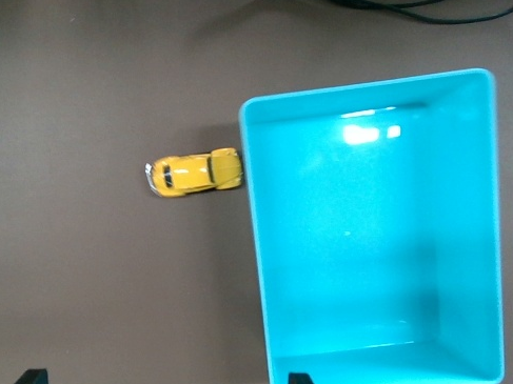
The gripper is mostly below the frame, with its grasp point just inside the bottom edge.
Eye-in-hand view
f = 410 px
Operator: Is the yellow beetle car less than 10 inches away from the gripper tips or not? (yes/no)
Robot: no
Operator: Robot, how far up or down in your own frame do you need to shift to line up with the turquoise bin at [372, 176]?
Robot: 3.5 inches up
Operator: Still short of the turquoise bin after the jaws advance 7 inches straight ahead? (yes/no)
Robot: yes
